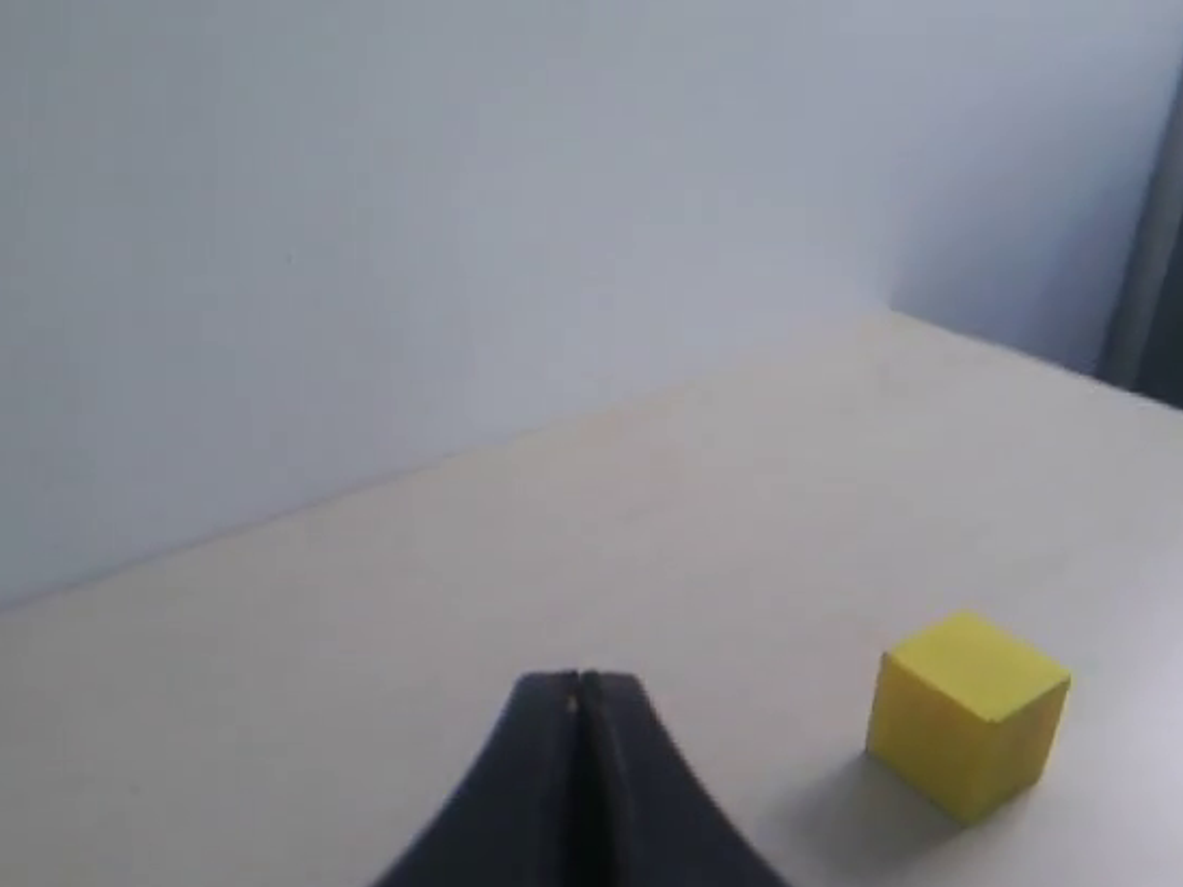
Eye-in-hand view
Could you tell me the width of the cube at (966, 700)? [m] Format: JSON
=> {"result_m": 0.090}
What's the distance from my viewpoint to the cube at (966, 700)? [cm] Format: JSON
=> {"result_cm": 46.3}
